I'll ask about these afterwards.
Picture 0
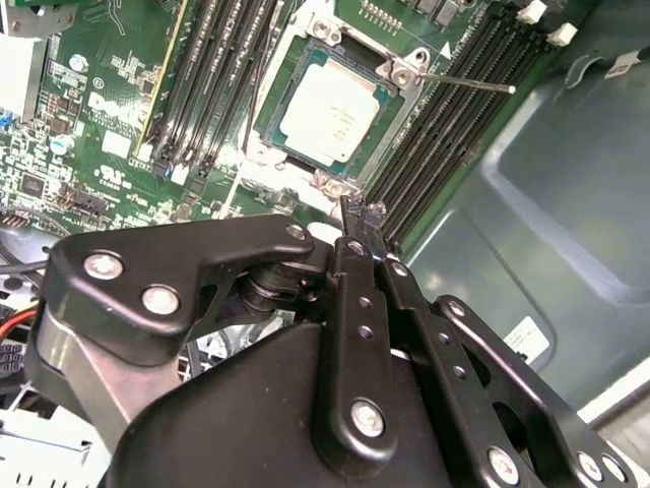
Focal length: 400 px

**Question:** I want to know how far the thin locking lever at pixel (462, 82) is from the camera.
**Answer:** 168 mm.

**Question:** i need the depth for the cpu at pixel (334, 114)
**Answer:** 208 mm.

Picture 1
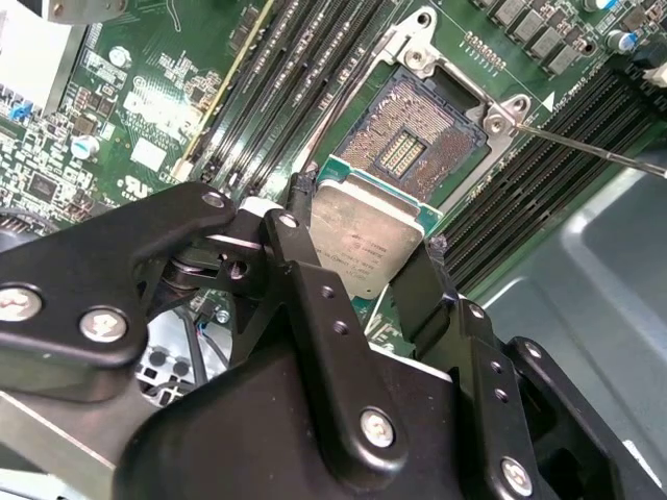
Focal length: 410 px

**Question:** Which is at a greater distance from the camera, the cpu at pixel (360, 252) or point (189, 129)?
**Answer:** Point (189, 129).

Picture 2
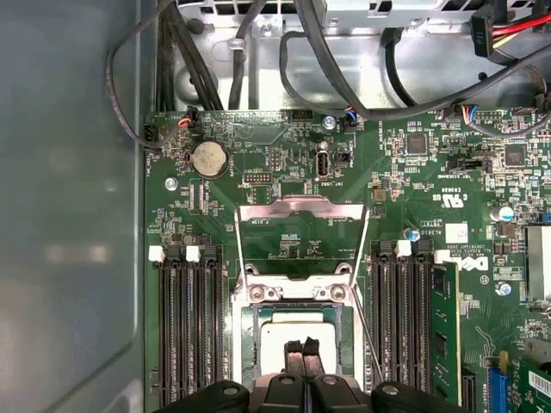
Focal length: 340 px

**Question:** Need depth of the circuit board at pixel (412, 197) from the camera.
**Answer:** 201 mm.

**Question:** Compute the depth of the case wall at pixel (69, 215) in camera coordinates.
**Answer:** 136 mm.

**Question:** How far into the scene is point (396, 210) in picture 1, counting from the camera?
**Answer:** 147 mm.

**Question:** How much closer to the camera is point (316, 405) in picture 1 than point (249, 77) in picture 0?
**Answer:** 136 mm.

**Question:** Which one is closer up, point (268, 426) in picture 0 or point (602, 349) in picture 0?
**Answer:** Point (268, 426) in picture 0.

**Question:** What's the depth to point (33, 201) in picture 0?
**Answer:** 232 mm.

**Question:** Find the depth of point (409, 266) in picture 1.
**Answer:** 154 mm.

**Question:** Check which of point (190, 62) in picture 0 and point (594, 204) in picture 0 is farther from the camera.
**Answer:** Point (190, 62) in picture 0.

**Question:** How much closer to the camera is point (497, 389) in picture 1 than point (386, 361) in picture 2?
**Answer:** 108 mm.

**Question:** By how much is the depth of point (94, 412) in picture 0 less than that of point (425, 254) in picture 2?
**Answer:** 122 mm.

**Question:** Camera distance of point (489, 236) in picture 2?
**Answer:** 199 mm.

